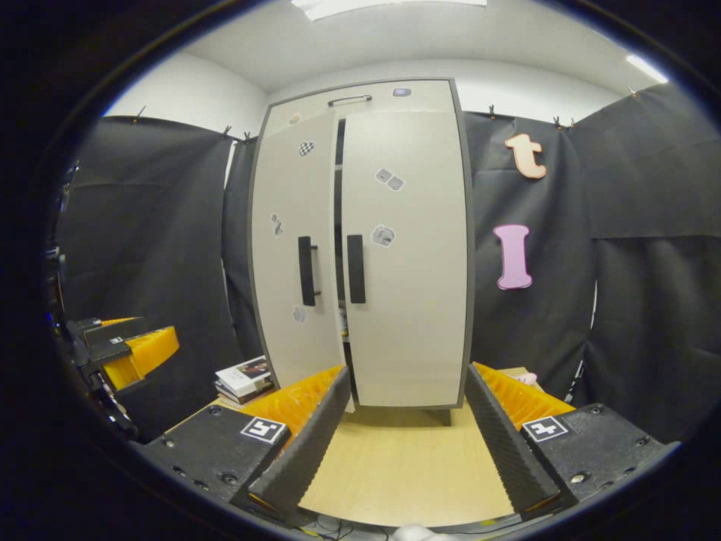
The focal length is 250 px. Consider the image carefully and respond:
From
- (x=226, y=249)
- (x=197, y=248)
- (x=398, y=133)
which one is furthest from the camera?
(x=226, y=249)

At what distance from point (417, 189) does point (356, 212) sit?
12.8 centimetres

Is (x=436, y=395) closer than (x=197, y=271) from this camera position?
Yes

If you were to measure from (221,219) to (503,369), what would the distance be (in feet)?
5.559

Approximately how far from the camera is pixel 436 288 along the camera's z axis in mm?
455

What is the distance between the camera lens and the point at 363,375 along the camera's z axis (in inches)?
19.38

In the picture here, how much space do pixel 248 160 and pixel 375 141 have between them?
1.096 metres

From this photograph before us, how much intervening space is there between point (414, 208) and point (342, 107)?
0.380m

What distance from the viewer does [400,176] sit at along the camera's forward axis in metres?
0.436

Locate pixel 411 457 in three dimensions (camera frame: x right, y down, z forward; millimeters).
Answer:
(97, 519, 409)

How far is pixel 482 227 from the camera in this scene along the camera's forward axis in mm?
936

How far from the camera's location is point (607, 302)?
2.010 feet

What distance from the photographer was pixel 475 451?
0.377m

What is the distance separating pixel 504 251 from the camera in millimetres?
896

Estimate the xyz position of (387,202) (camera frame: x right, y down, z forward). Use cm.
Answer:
(4.8, -14.8, 44.3)

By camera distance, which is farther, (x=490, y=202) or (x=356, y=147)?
(x=490, y=202)

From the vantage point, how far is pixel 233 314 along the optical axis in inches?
49.19
